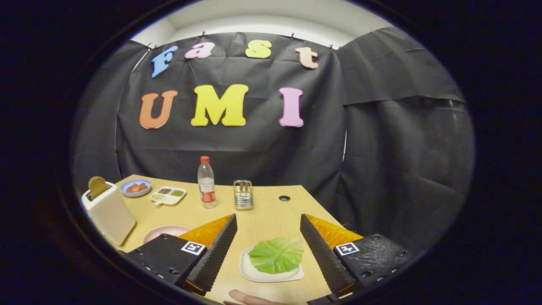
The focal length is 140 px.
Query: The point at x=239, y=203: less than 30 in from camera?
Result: Yes
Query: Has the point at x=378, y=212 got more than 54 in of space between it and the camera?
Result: No
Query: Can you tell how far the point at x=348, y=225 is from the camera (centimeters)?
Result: About 76.5 cm
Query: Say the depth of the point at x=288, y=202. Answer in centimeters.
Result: About 58.4 cm
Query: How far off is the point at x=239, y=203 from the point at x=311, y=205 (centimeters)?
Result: About 31.3 cm
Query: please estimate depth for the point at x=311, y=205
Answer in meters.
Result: About 0.556 m
